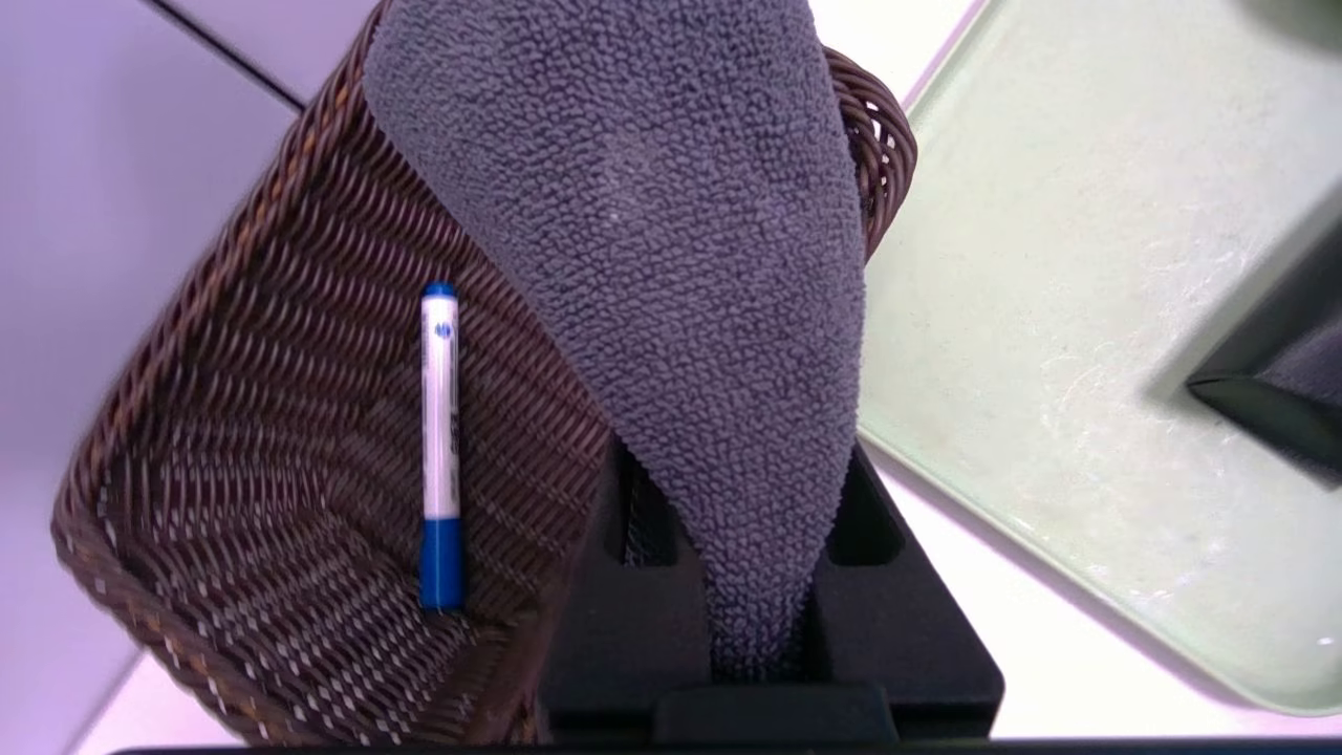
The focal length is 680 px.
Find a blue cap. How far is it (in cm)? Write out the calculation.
Location: (440, 552)
Edges: (442, 519), (442, 609)
Span in the image = 609 - 519 = 90 px
True span ≈ 4.0 cm
Distance from the camera = focal length * true span / span in the image = 680 * 4.0 / 90 = 30.2 cm
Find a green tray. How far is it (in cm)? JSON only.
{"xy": [1125, 195], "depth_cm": 29.4}
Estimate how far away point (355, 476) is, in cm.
32.9
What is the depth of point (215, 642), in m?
0.24
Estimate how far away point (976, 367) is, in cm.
29.7
